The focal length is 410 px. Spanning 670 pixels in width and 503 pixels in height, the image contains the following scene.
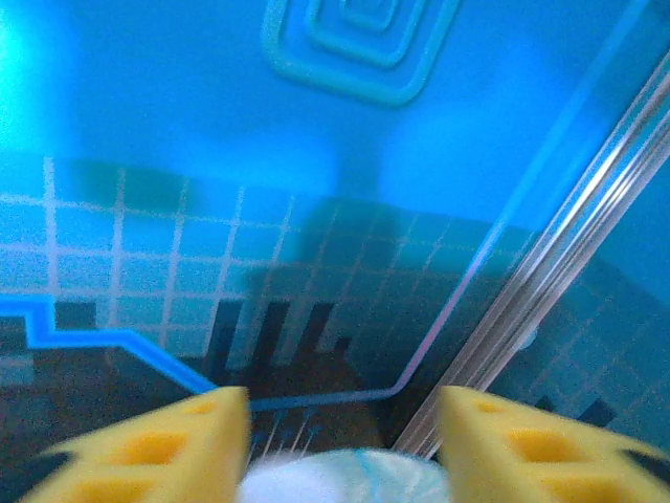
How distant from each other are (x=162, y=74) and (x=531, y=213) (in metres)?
0.339

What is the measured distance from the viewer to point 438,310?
445 mm

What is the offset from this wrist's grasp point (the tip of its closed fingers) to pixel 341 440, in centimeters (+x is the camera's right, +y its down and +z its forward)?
(0.6, 21.4, 45.6)

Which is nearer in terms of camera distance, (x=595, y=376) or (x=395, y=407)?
(x=595, y=376)

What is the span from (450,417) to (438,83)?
25.7cm

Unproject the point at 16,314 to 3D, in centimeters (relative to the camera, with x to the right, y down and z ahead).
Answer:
(-22.2, 4.1, 28.1)

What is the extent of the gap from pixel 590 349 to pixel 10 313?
0.494 meters

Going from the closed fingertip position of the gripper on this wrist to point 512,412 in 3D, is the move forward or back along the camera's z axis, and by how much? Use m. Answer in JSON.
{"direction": "back", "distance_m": 0.017}

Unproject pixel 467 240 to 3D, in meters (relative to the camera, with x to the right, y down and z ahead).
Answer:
(0.125, -0.015, 0.392)

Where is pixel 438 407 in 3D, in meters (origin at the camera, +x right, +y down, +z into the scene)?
(0.135, 0.201, 0.543)

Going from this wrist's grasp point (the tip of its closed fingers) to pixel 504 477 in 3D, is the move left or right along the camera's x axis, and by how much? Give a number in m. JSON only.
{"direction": "right", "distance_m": 0.023}

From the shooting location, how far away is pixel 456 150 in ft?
1.066

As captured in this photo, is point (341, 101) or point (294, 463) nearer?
point (294, 463)

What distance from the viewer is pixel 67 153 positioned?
23.3 centimetres

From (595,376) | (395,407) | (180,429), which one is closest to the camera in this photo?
(180,429)

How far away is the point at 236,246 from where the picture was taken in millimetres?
310

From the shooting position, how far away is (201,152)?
25.9 cm

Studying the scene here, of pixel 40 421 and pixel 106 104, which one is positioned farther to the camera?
pixel 40 421

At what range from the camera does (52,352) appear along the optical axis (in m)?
0.309

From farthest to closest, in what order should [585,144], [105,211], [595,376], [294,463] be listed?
[595,376] > [585,144] > [105,211] > [294,463]

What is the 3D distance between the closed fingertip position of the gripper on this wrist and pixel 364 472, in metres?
0.188

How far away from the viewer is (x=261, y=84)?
246mm

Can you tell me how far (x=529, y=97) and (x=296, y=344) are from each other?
29.4 centimetres

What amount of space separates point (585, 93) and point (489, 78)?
0.330 feet

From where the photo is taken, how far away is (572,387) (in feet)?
1.365

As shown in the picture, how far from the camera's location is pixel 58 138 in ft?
0.744

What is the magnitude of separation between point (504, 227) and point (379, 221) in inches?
5.50
